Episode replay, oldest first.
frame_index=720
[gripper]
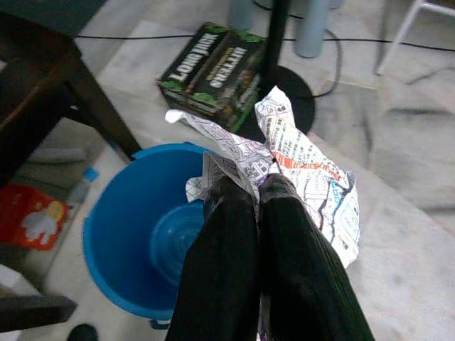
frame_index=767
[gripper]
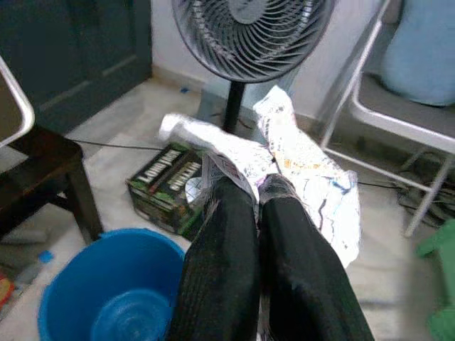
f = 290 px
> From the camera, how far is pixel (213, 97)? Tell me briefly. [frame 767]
About 101.9 centimeters from the camera.
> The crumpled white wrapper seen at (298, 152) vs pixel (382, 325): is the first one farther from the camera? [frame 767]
Nope
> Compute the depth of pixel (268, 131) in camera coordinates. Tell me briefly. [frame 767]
Roughly 12.7 centimeters.
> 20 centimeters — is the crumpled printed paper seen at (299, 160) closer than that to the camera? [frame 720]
Yep
